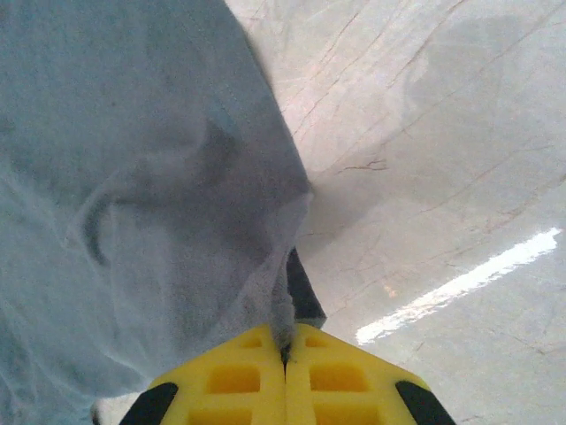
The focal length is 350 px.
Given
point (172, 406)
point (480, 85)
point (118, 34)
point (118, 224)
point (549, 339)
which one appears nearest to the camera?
point (172, 406)

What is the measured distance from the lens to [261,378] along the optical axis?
0.066 metres

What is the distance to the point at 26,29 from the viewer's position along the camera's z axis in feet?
0.631

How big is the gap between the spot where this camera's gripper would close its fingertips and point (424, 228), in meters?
0.082

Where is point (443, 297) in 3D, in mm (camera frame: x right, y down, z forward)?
(71, 36, 150)

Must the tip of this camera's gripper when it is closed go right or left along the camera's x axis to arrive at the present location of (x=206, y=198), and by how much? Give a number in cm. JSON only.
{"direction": "left", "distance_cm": 3.9}

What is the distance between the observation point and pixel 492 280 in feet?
0.453

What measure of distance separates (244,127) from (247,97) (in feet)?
0.045

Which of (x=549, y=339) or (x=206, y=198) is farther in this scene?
(x=206, y=198)

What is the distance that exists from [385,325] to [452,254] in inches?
1.96

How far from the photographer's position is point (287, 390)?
2.39 inches

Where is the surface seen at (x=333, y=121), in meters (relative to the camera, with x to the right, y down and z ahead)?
(0.023, -0.038, 0.142)

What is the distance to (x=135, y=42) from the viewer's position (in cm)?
16.7

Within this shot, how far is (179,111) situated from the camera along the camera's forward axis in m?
0.170

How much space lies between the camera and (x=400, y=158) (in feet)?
0.448

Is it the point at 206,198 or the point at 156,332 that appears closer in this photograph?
the point at 206,198

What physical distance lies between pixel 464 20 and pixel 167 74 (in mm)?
127

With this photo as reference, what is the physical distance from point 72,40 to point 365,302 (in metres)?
0.203

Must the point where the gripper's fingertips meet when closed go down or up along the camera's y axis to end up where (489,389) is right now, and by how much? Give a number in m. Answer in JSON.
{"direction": "down", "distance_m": 0.045}

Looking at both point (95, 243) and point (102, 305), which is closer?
point (95, 243)

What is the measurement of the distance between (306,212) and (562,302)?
106 mm

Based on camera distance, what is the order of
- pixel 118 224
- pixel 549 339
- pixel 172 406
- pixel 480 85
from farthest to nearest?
pixel 118 224
pixel 549 339
pixel 480 85
pixel 172 406

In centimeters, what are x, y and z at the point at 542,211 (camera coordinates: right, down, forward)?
(9.3, -0.1, 12.2)

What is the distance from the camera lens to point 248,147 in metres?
0.163

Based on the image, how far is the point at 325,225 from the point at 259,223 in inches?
1.29

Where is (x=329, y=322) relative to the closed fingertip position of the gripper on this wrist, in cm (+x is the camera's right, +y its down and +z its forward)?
(2.5, 2.2, 8.9)

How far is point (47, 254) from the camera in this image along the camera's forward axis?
260 millimetres
